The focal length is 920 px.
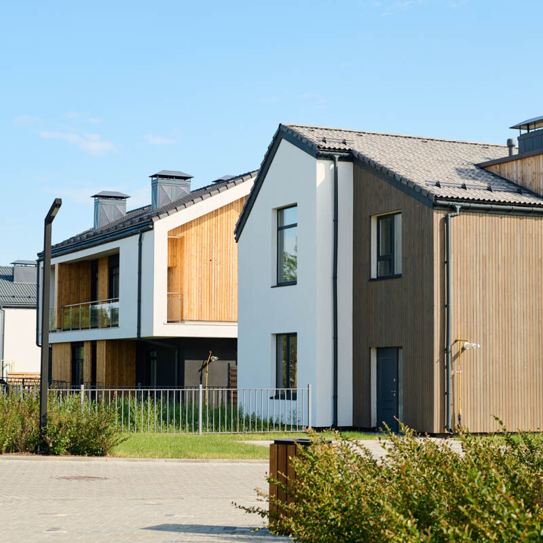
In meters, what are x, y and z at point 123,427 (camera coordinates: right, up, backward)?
(-3.49, -3.66, -21.64)

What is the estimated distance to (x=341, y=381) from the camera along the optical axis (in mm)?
23203

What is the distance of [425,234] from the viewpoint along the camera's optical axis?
68.5 feet

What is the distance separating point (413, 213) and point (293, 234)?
445 cm

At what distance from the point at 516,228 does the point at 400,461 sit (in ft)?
53.1

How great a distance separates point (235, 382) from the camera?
33219mm

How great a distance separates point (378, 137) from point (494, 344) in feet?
26.0

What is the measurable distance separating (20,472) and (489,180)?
549 inches

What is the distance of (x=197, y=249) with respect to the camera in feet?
107

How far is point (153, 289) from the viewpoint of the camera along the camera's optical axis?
31.2 meters

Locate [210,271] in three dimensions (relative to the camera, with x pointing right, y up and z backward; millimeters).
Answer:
(-2168, 12, -32844)

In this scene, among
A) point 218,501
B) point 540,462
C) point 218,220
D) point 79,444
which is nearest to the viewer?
point 540,462

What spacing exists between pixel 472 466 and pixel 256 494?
6.63 meters

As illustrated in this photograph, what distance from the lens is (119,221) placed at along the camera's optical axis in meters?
42.3

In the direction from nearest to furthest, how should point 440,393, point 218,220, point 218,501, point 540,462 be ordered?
point 540,462
point 218,501
point 440,393
point 218,220

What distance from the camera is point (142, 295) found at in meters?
32.1

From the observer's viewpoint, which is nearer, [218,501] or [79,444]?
[218,501]

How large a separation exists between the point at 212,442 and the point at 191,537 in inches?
427

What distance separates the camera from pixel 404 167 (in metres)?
23.1

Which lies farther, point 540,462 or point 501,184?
point 501,184

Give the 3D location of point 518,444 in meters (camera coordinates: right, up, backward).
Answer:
(2.07, -1.45, -7.71)

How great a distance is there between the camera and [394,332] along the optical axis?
861 inches
